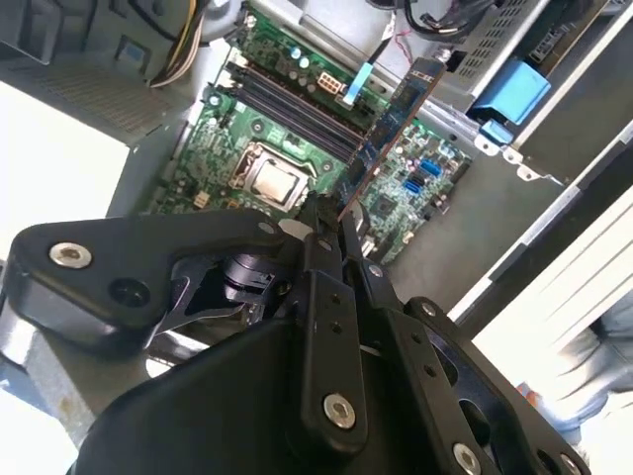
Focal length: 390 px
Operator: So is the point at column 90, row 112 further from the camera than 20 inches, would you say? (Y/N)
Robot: N
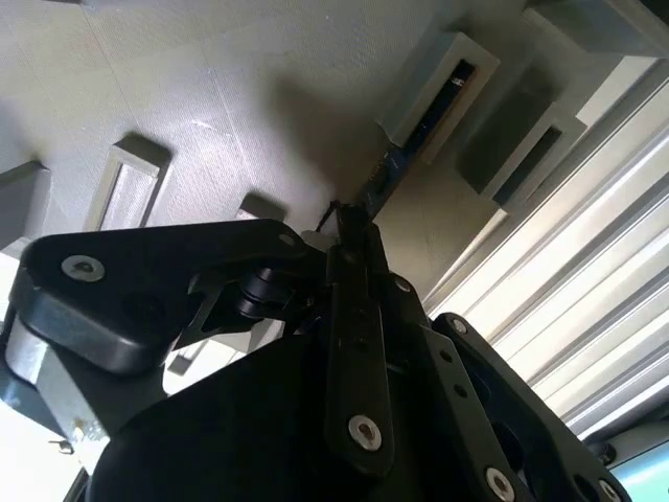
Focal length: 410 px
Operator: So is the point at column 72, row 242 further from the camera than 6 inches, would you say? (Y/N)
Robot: N
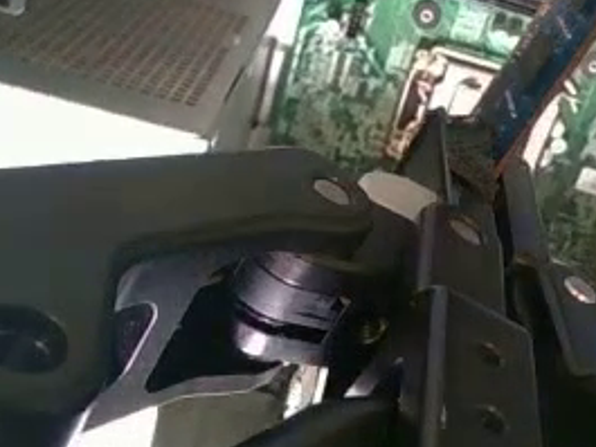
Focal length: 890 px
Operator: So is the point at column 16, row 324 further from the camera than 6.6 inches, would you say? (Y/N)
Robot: N
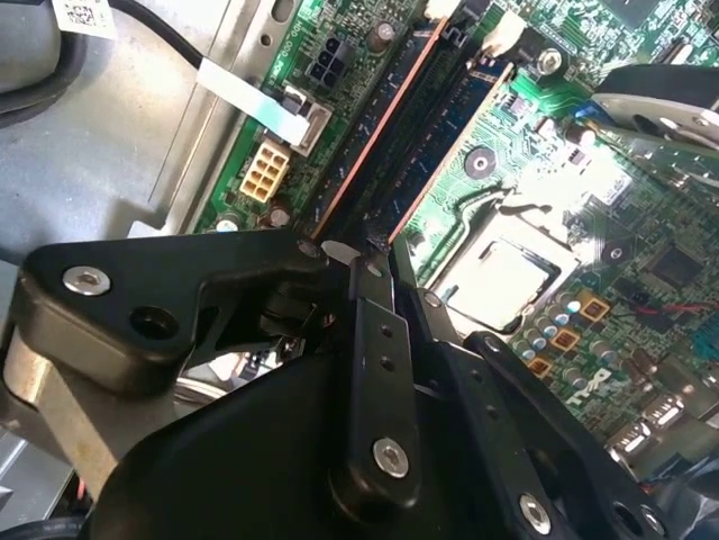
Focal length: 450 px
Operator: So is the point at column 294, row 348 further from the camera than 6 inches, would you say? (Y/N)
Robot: N
